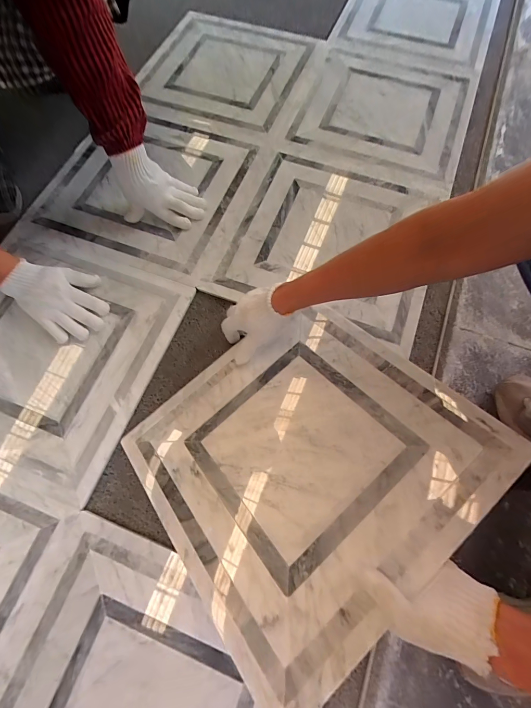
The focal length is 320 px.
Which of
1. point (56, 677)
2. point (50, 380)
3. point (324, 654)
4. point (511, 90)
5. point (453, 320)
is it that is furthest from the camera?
point (511, 90)

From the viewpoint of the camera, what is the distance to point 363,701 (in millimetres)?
417

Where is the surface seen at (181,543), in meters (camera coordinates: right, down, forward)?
(-0.107, 0.241, 0.409)

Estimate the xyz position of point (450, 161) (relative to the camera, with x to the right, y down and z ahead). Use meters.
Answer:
(0.399, -0.416, 0.695)

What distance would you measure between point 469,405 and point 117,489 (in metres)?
0.52

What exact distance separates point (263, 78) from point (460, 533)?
97.5cm

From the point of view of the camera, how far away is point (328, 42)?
2.612ft

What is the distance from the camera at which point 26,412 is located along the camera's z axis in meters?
0.52

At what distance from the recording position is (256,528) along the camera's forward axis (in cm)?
39.3

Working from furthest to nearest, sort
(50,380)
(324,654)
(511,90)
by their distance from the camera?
(511,90) > (50,380) > (324,654)

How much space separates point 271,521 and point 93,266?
1.797 ft

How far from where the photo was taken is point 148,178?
592mm

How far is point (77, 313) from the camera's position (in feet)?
1.86

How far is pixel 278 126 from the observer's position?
2.382 feet

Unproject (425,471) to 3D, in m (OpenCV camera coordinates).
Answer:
(0.191, 0.140, 0.383)

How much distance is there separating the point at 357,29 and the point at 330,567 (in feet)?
3.89

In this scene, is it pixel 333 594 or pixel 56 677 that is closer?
pixel 333 594

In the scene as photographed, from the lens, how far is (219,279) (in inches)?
23.82

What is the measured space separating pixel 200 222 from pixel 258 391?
14.84 inches

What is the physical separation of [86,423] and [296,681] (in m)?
0.43

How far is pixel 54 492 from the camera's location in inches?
19.12

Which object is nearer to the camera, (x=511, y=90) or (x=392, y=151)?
(x=392, y=151)

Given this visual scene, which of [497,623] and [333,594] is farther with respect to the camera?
[333,594]
